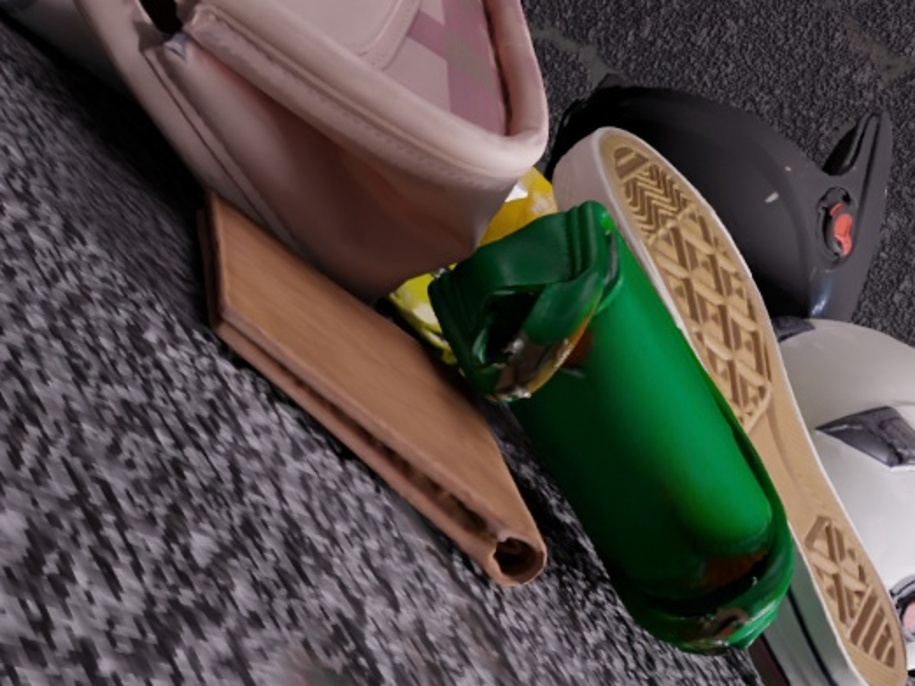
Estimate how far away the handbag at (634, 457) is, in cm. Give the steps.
Edges: (497, 239), (746, 646)
Real span: about 15.2 cm
Span in the image = sqrt((746 - 497)^2 + (646 - 239)^2) = 477 px
Focal length: about 1610 px
Distance from the camera = focal length * real span / span in the image = 1610 * 15.2 / 477 = 51.3 cm
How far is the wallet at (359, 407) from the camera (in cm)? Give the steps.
Edges: (204, 237), (541, 537)
Real span: about 12.7 cm
Span in the image = sqrt((541 - 204)^2 + (537 - 237)^2) = 451 px
Distance from the camera = focal length * real span / span in the image = 1610 * 12.7 / 451 = 45.3 cm
